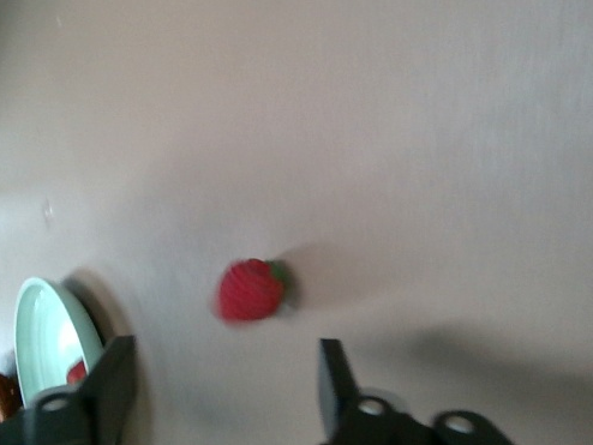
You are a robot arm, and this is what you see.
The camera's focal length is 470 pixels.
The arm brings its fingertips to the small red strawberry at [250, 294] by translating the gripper 0.3 inches right, 0.0 inches up and 2.7 inches forward.
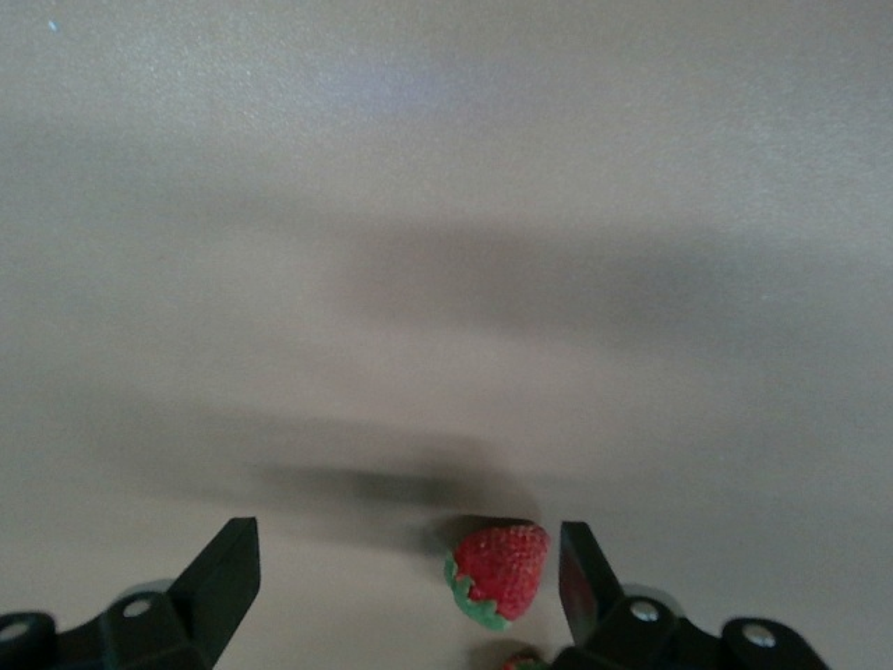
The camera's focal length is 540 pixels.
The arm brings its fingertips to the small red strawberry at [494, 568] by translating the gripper 1.0 inches right, 0.6 inches down and 0.2 inches forward.
